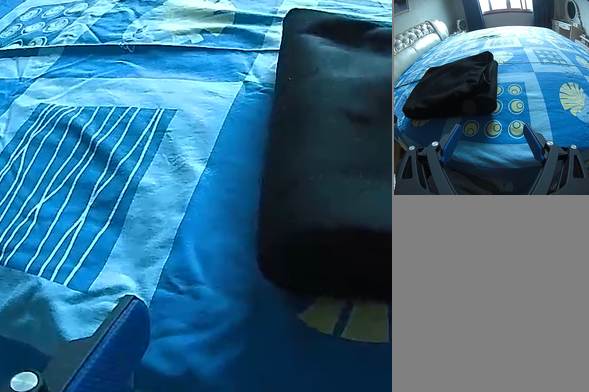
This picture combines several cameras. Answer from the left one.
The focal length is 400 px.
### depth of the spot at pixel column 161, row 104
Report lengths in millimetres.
Roughly 319 millimetres.

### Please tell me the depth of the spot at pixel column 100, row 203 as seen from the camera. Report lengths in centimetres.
Estimated at 26.3 centimetres.

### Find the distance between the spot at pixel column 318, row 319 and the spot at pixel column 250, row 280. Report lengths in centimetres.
The distance is about 4.0 centimetres.

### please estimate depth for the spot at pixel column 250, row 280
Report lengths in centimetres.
Its depth is about 20.4 centimetres.

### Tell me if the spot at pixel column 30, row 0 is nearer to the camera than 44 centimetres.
No

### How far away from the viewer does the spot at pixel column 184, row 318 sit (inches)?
The camera is 7.8 inches from the spot at pixel column 184, row 318.

